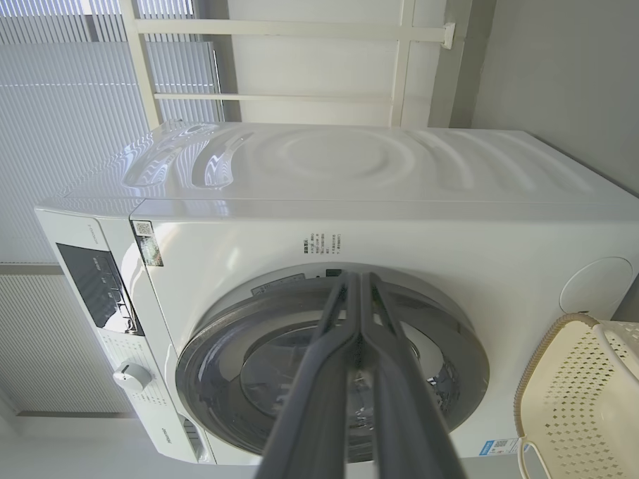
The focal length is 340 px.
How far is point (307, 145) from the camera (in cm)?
59.3
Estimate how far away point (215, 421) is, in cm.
51.3
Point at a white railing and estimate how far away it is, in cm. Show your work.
Pixel: (401, 32)
Edge pixels: (129, 50), (409, 50)
Apparent span = 409 − 129 = 280 px
Actual span ≈ 79.1 cm
Distance from the camera = focal length × actual span / apparent span = 340 × 79.1 / 280 = 96.0 cm
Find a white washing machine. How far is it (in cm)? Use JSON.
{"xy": [206, 234], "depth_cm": 39.9}
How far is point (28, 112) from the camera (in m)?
1.067
